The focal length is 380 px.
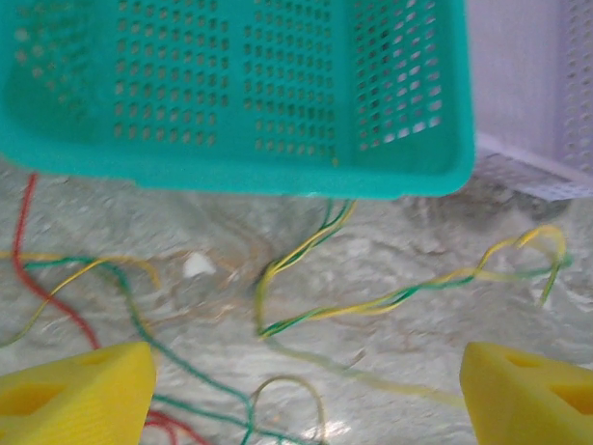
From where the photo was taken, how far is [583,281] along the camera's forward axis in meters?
0.431

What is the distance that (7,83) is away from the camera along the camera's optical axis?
150mm

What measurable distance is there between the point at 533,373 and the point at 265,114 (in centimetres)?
26.2

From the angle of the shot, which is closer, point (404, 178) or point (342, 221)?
point (404, 178)

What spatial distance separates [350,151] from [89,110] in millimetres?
194

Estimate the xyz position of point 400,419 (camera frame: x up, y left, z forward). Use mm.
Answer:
(-167, -89, 319)

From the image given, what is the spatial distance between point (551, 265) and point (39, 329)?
0.475 meters

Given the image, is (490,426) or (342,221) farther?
(342,221)

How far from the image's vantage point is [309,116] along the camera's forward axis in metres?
0.316

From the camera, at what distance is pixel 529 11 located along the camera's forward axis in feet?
1.436

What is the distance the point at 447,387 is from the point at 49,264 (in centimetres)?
33.4

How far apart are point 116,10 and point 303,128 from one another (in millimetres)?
157

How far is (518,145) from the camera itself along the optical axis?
40.7 cm

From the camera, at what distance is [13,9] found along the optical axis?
0.161 metres

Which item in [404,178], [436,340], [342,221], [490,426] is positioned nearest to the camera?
[490,426]

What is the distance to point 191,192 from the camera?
0.272m

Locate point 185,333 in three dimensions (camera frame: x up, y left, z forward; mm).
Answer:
(-76, 76, 261)

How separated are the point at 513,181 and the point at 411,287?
6.05 inches

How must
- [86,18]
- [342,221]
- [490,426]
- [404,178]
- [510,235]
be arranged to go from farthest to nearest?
[510,235] > [342,221] > [86,18] > [404,178] > [490,426]

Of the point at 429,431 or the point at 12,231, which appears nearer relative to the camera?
the point at 12,231

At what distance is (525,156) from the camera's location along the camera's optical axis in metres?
0.292

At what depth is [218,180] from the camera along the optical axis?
17.5 centimetres

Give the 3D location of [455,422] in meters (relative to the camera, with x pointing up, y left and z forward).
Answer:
(-0.182, -0.145, 0.340)
